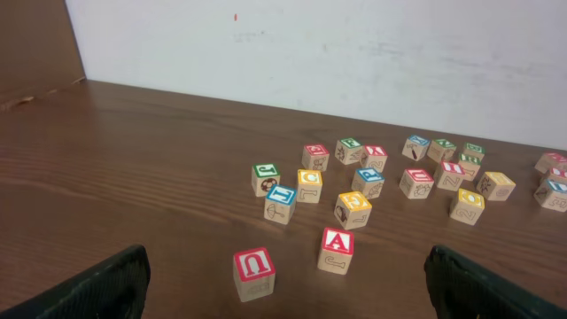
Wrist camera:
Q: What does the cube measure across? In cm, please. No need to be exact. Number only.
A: 3
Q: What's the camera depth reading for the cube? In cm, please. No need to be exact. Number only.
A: 27
